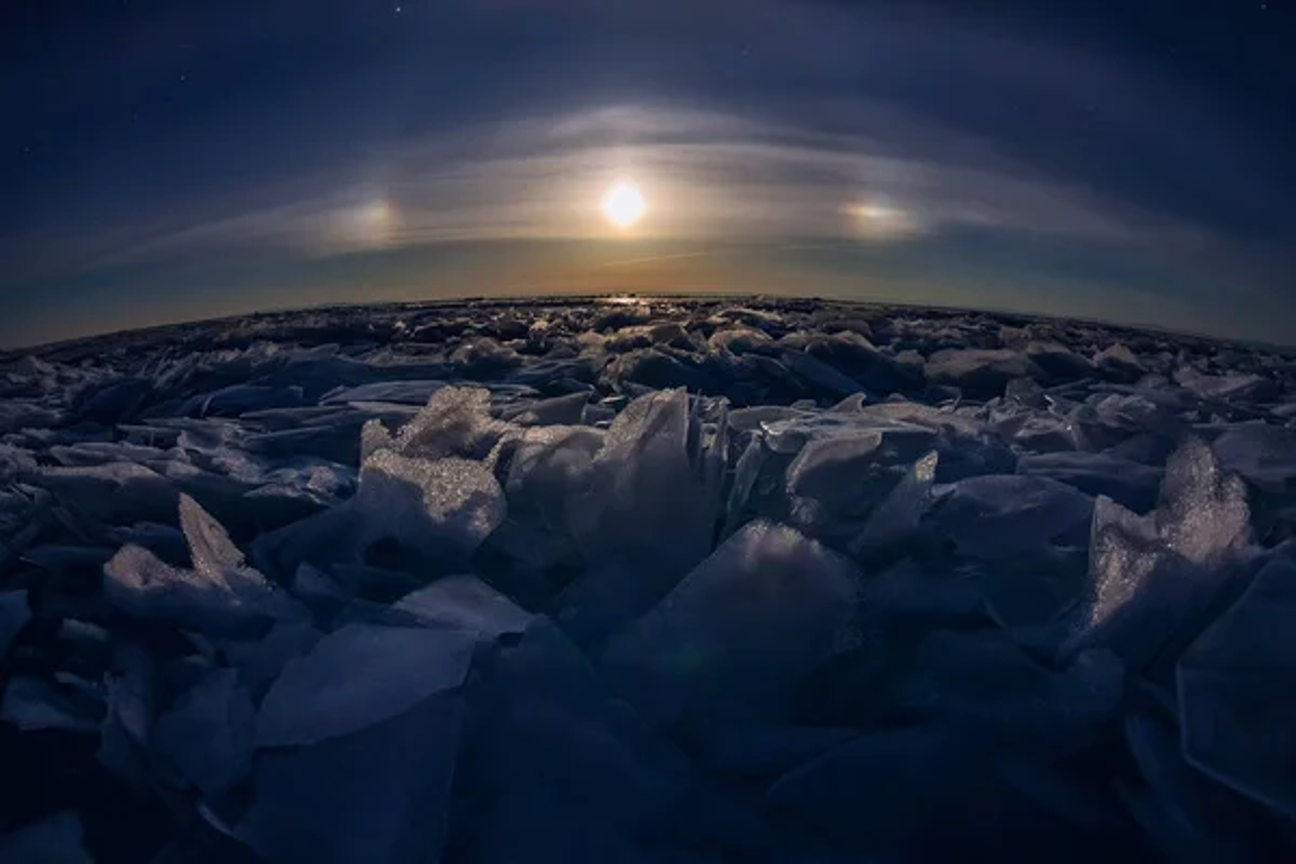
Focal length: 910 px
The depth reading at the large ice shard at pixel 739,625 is 174 cm.
